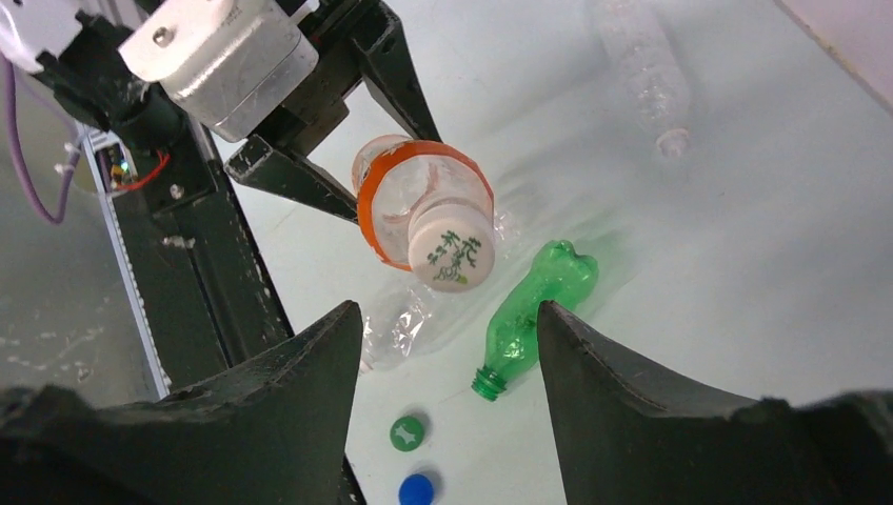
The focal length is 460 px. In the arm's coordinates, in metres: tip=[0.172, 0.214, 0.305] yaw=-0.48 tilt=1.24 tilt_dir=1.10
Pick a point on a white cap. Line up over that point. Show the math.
White cap: pixel (451, 230)
Going straight down, the gripper lands at: (459, 381)
Offset right in the image ≈ 0.002 m
Offset up in the image ≈ 0.025 m
Image right, in the arm's axes = (cos(yaw), sin(yaw)) = (cos(-0.48), sin(-0.48)) = (0.887, -0.462)
Image up, in the arm's axes = (-sin(yaw), cos(yaw)) = (0.462, 0.887)
Move = offset right × image right + offset up × image up = 0.002 × (0.887, -0.462) + 0.025 × (0.462, 0.887) = (0.013, 0.021) m
Target = tip + move = (0.172, 0.214) + (0.013, 0.021) = (0.185, 0.235) m
Distance to move = √(0.013² + 0.021²) = 0.025 m
Already lined up (within 0.02 m)? 0.025 ≥ 0.02, so no
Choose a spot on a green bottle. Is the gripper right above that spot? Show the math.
Green bottle: pixel (562, 276)
Going straight down, the gripper lands at: (459, 381)
Offset right in the image ≈ 0.094 m
Offset up in the image ≈ 0.085 m
Image right, in the arm's axes = (cos(yaw), sin(yaw)) = (cos(-0.48), sin(-0.48)) = (0.887, -0.462)
Image up, in the arm's axes = (-sin(yaw), cos(yaw)) = (0.462, 0.887)
Move = offset right × image right + offset up × image up = 0.094 × (0.887, -0.462) + 0.085 × (0.462, 0.887) = (0.123, 0.032) m
Target = tip + move = (0.172, 0.214) + (0.123, 0.032) = (0.295, 0.246) m
Distance to move = √(0.123² + 0.032²) = 0.127 m
Lined up (within 0.02 m)? 0.127 ≥ 0.02, so no
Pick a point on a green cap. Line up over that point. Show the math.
Green cap: pixel (408, 430)
Going straight down, the gripper lands at: (459, 381)
Offset right in the image ≈ -0.045 m
Offset up in the image ≈ -0.044 m
Image right, in the arm's axes = (cos(yaw), sin(yaw)) = (cos(-0.48), sin(-0.48)) = (0.887, -0.462)
Image up, in the arm's axes = (-sin(yaw), cos(yaw)) = (0.462, 0.887)
Move = offset right × image right + offset up × image up = -0.045 × (0.887, -0.462) + (-0.044) × (0.462, 0.887) = (-0.060, -0.018) m
Target = tip + move = (0.172, 0.214) + (-0.060, -0.018) = (0.112, 0.196) m
Distance to move = √((-0.060)² + (-0.018)²) = 0.063 m
Already lined up (within 0.02 m)? 0.063 ≥ 0.02, so no
